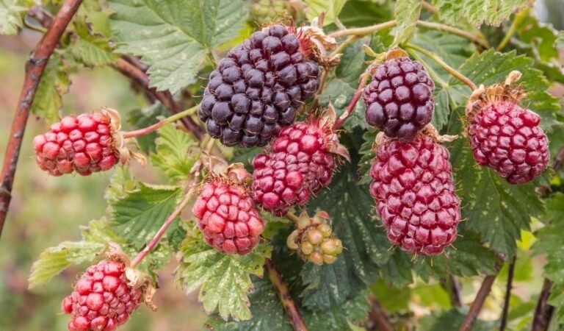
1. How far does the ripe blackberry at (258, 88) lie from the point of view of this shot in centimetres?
23 centimetres
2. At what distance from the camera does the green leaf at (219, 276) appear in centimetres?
25 centimetres
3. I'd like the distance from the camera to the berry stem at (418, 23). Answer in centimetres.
28 centimetres
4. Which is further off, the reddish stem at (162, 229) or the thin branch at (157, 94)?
the thin branch
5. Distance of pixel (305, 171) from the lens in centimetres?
23 centimetres
